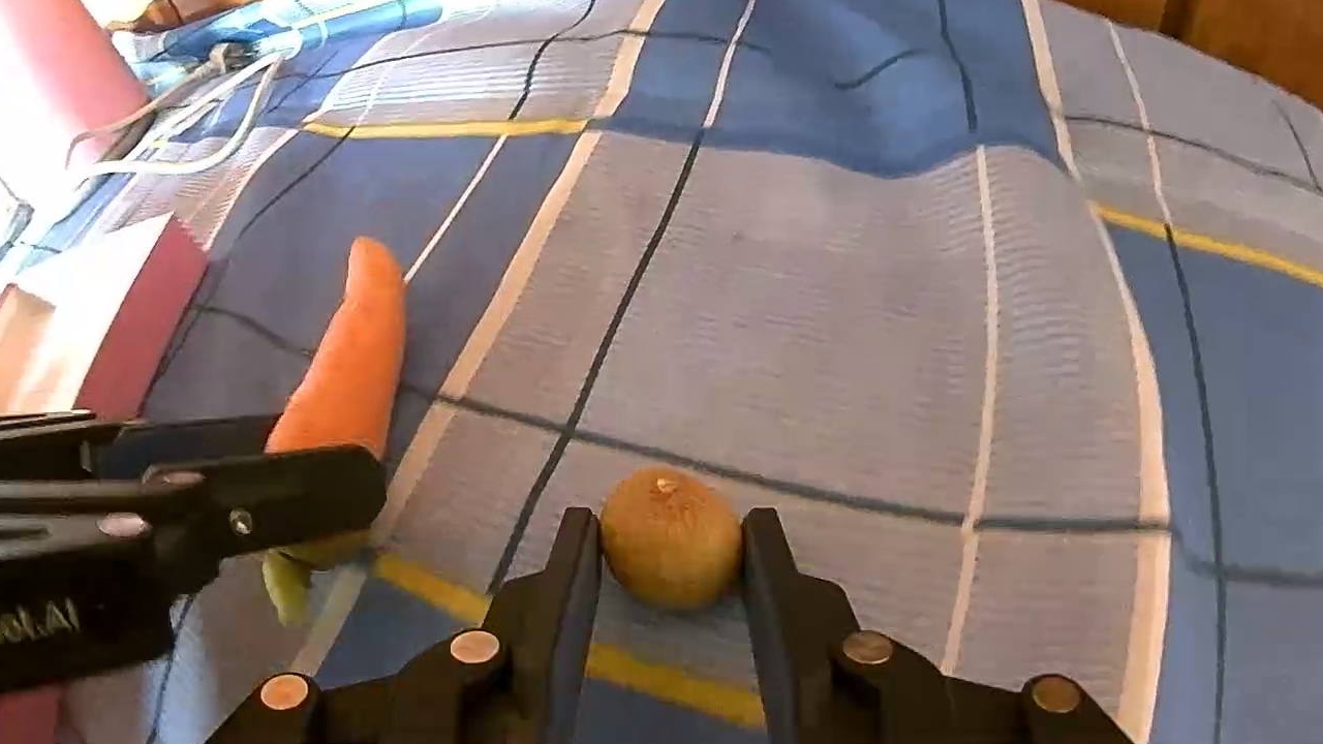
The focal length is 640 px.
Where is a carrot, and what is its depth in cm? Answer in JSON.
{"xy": [346, 393], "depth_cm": 14.0}
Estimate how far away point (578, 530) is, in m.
0.110
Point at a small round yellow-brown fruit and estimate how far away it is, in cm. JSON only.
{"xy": [668, 528], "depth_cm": 10.9}
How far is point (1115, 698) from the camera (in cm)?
8.0
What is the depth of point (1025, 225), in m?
0.145
